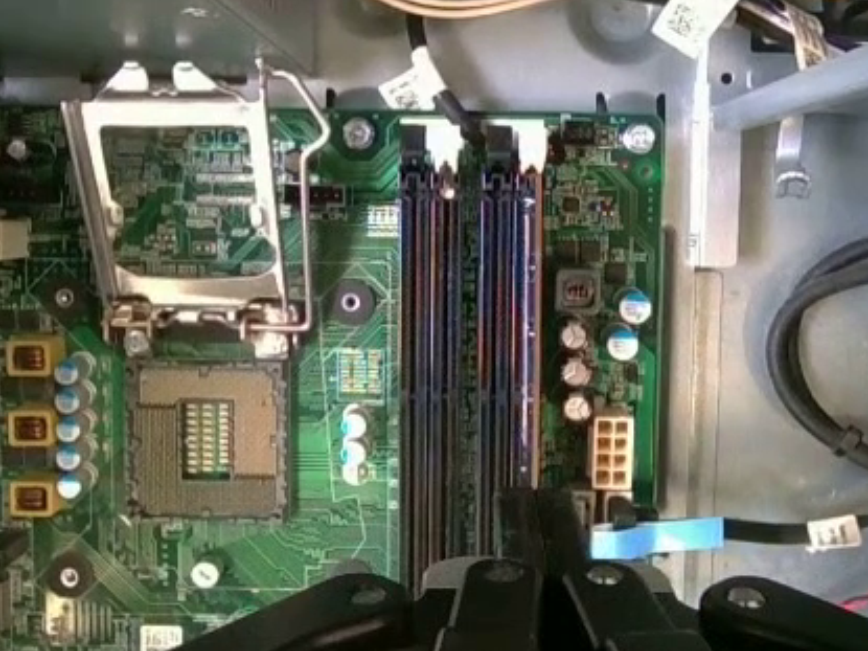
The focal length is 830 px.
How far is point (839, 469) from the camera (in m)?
0.232
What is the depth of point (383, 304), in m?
0.216
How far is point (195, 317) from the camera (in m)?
0.208
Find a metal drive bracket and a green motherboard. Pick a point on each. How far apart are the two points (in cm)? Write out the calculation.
Metal drive bracket: pixel (252, 302), depth ≈ 20.9 cm
Green motherboard: pixel (47, 505), depth ≈ 21.3 cm
Gap across the image ≈ 7.6 cm
Depth gap = 21.3 − 20.9 = 0.4 cm
Total distance = √(gap across the image² + depth gap²) = √(7.6² + 0.4²) = 7.6 cm
